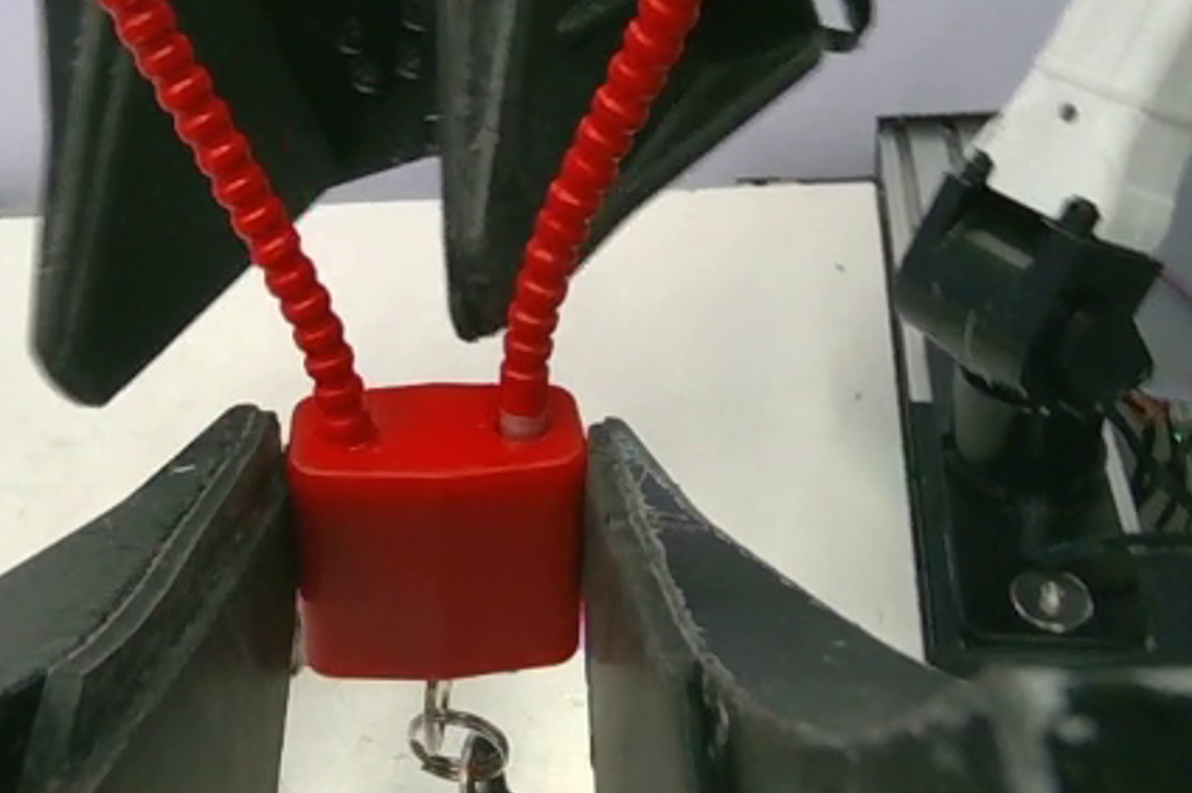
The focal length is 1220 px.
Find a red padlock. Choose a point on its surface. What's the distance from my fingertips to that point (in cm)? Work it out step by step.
Where the fingertips would meet: pixel (435, 440), depth: about 14.9 cm
Red padlock: pixel (437, 510), depth: about 13.0 cm
Ahead = object depth - fingertip depth = 13.0 - 14.9 = -1.9 cm
Right of the fingertips: about 0.1 cm
Down from the fingertips: about 0.5 cm
Total distance = sqrt(ahead^2 + right^2 + down^2) = sqrt((-1.9)^2 + 0.1^2 + 0.5^2) = 2.0 cm
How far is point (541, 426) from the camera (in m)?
0.133
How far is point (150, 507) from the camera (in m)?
0.109
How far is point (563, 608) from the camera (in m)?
0.135
